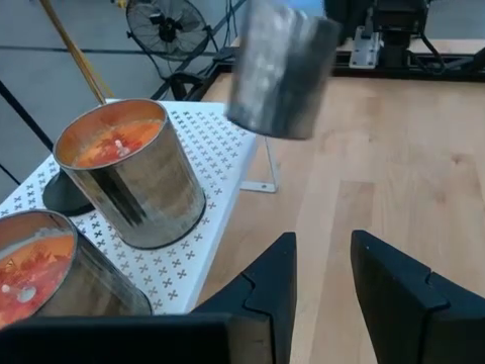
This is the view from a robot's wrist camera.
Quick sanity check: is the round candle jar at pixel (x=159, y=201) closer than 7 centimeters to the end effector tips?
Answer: no
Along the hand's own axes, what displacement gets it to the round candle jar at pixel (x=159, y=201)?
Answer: 10.2 centimeters left, 3.3 centimeters down and 11.2 centimeters forward
